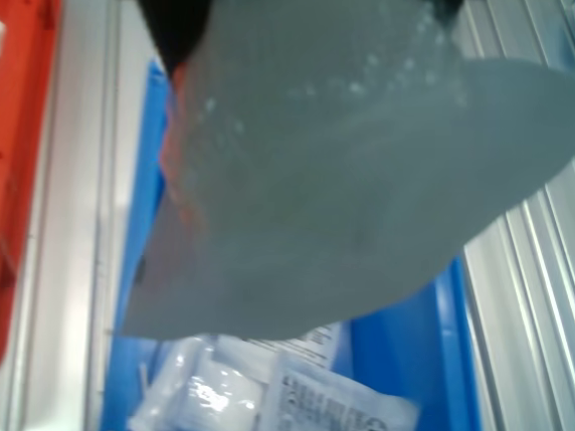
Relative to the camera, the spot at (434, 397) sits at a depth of 0.269 metres.
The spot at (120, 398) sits 0.229 metres from the camera.
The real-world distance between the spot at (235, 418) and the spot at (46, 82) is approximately 0.254 metres.
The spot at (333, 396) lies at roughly 0.294 metres from the camera.
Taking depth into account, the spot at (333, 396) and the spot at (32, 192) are 0.222 metres apart.
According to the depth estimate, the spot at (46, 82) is 0.411 metres from the camera.
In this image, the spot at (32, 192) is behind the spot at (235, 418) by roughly 0.058 metres.
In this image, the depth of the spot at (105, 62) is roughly 0.433 metres.
